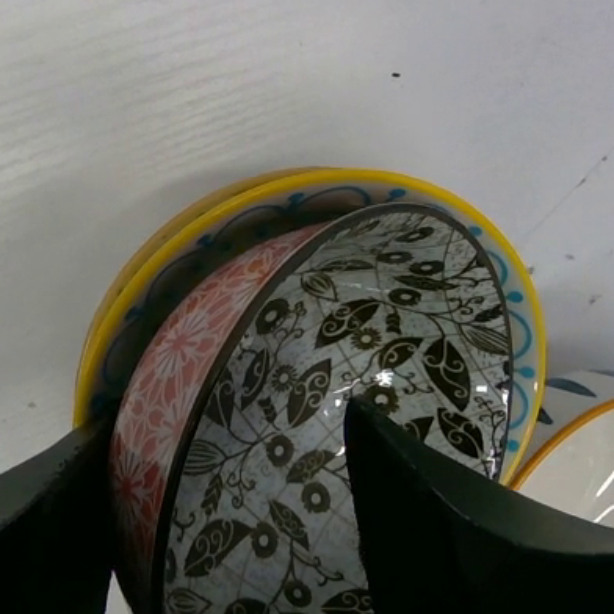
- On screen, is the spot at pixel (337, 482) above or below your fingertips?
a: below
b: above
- a
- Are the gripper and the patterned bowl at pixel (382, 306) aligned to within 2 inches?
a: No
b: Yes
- b
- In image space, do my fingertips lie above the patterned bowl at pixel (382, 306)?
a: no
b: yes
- a
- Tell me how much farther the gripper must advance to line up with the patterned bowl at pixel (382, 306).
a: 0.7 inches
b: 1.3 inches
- b
